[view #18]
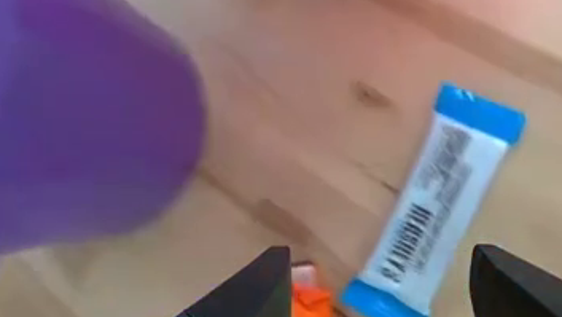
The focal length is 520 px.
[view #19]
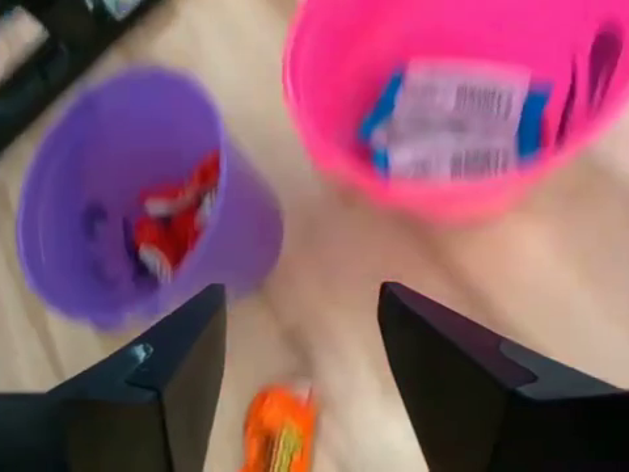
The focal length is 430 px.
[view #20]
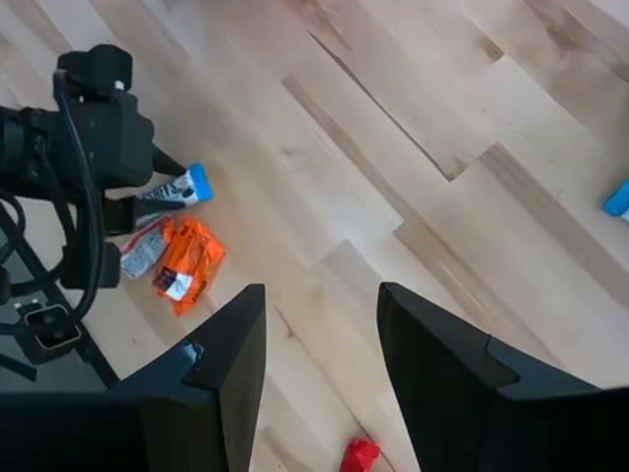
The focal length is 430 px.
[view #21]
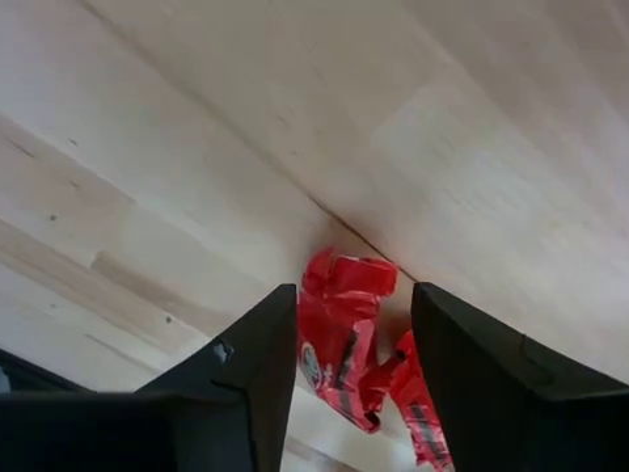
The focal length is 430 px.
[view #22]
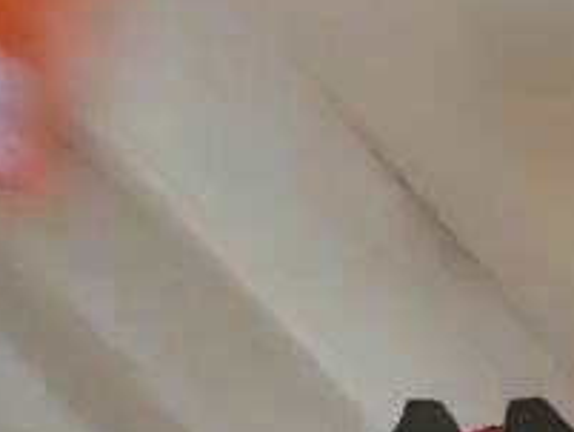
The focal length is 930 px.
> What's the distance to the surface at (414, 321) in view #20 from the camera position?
8.4 centimeters
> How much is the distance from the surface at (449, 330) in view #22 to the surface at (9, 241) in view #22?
11.1 centimeters
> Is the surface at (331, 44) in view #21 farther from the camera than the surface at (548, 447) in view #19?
yes
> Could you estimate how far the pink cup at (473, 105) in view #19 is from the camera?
26.3 centimeters
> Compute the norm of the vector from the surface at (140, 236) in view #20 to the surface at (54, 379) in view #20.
19.8 centimeters
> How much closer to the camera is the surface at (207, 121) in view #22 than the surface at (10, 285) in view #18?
11.2 centimeters
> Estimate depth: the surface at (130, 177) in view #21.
12.7 centimeters
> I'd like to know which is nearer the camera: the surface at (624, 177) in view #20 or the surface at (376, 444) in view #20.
the surface at (624, 177) in view #20
